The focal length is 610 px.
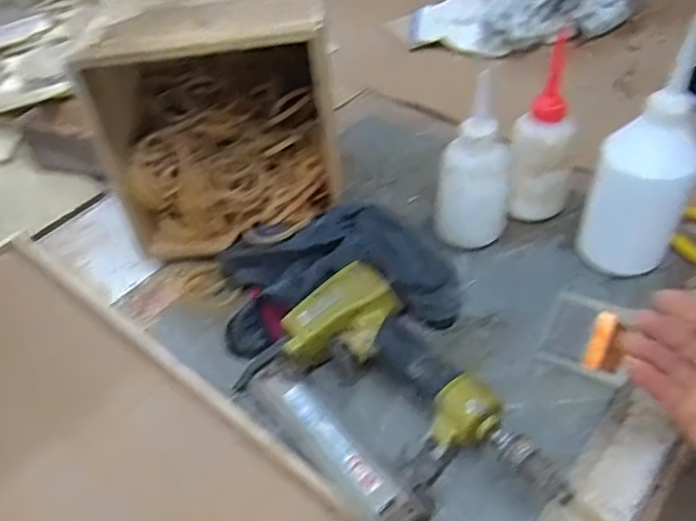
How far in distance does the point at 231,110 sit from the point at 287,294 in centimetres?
19.6

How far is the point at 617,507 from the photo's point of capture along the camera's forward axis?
413 millimetres

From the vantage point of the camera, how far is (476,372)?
494 millimetres

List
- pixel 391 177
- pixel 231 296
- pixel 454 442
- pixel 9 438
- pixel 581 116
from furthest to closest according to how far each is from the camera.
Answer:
pixel 581 116 → pixel 391 177 → pixel 231 296 → pixel 9 438 → pixel 454 442

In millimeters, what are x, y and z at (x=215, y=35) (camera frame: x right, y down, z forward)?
(-100, -169, 461)

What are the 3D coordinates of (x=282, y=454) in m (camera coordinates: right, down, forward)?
(-0.047, 0.139, 0.431)

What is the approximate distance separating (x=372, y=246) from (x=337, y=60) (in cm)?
48.4

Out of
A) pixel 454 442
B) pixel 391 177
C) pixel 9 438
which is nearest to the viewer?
pixel 454 442

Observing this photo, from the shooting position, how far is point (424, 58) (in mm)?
873

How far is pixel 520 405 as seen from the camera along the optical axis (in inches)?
18.29

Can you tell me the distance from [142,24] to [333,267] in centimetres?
25.9

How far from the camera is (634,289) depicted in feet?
1.797

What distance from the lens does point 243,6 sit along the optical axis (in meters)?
0.497

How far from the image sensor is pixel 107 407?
46.4 centimetres

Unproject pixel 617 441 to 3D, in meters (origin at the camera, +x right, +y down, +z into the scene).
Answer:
(0.195, 0.132, 0.448)

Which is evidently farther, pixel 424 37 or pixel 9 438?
pixel 424 37

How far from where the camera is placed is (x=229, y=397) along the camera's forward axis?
46.7cm

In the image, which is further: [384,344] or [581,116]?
[581,116]

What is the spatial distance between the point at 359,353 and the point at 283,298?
95 millimetres

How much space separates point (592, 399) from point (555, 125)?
234 millimetres

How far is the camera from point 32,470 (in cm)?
43.2

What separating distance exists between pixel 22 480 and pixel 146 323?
159 millimetres

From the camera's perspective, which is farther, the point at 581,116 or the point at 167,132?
the point at 581,116
